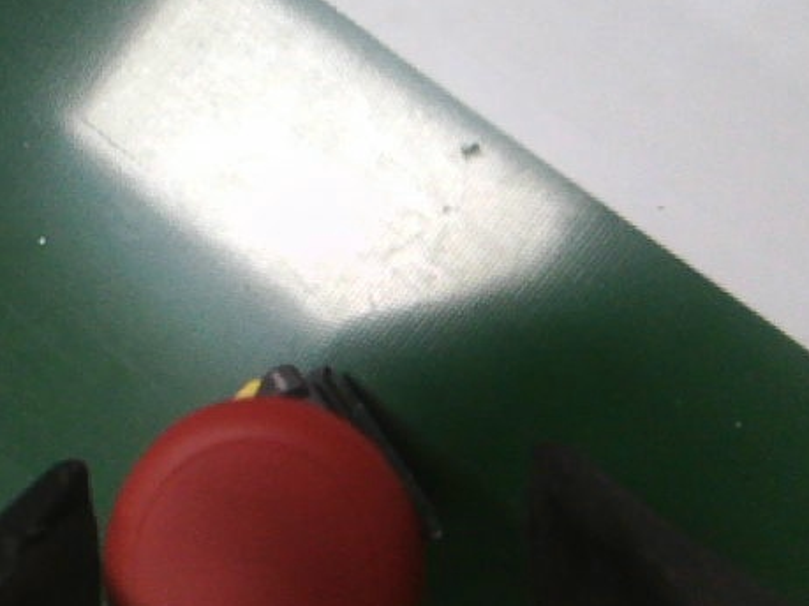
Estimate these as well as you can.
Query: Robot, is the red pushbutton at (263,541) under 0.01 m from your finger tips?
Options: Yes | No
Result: No
